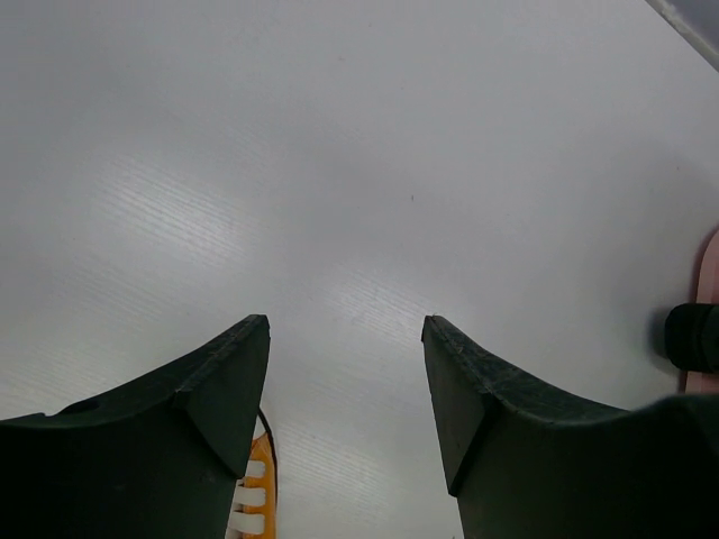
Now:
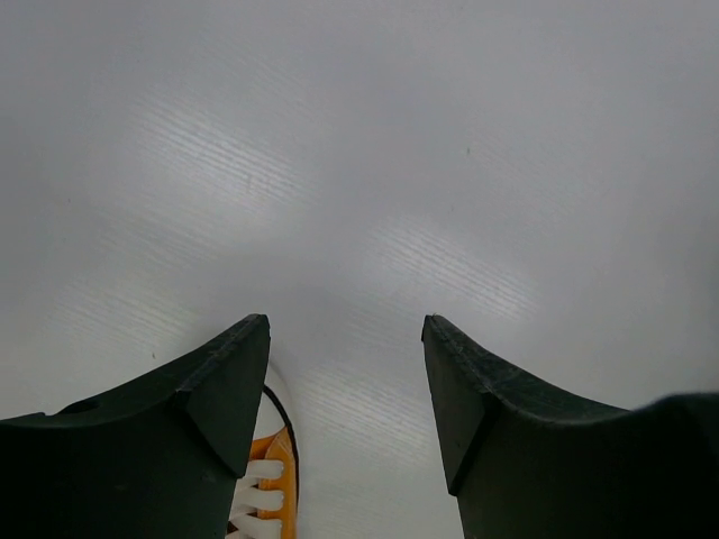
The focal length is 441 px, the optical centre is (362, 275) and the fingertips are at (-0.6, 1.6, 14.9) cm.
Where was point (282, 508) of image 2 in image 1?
[265, 505]
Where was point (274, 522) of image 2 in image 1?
[258, 517]
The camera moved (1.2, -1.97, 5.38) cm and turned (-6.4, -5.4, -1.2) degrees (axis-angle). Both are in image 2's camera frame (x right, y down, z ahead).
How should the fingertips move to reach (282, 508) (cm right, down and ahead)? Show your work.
In image 1: (265, 505)
Lens distortion: small
Without the rotation = (265, 505) rotated by (6.4, 5.4, 1.2) degrees = (308, 441)
Shift in y = 441 - 508 = -67 px
Pixels from centre = 441 - 275 = 166 px
Depth = (focal length * move down - pixels from centre * move ahead) / shift = (441 * (-1.97) - 166 * 5.38) / (-67) = (-868.77 - 893.08) / (-67) = -1761.85 / (-67) = 26.3 cm
Right of the camera = (x - centre x) * depth / focal length = (282 - 362) * 26.3 / 441 = -4.8 cm
Down from the camera = (y - centre y) * depth / focal length = (508 - 275) * 26.3 / 441 = 13.9 cm
From the fingertips = (right, down, depth) - fingertips = (-4.8, 13.9, 26.3) - (-0.6, 1.6, 14.9) = (-4.2, 12.3, 11.4) cm
Between the fingers? no
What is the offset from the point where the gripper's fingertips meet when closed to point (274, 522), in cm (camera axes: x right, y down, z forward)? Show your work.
In image 1: (258, 517)
Lens distortion: small
Without the rotation = (258, 517) rotated by (6.4, 5.4, 1.2) degrees = (301, 451)
Shift in y = 451 - 522 = -71 px
Pixels from centre = 451 - 275 = 176 px
Depth = (focal length * move down - pixels from centre * move ahead) / shift = (441 * (-1.97) - 176 * 5.38) / (-71) = (-868.77 - 946.88) / (-71) = -1815.65 / (-71) = 25.6 cm
Right of the camera ~ -5.2 cm
Down from the camera ~ 14.5 cm
From the fingertips = (right, down, depth) - fingertips = (-5.2, 14.5, 25.6) - (-0.6, 1.6, 14.9) = (-4.6, 12.9, 10.7) cm
Between the fingers? no
